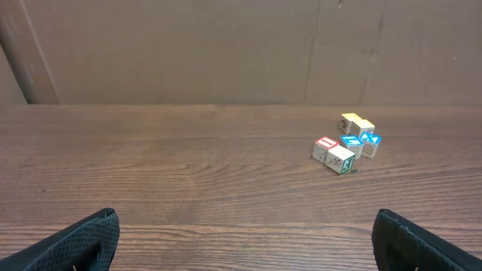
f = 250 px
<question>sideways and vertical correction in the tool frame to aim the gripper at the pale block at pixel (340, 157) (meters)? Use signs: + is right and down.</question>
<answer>+0.150, +0.121</answer>
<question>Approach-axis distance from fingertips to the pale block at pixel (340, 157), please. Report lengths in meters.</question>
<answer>0.249</answer>
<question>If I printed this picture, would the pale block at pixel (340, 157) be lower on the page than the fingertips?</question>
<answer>no</answer>
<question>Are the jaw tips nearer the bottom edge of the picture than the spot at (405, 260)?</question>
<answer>no</answer>
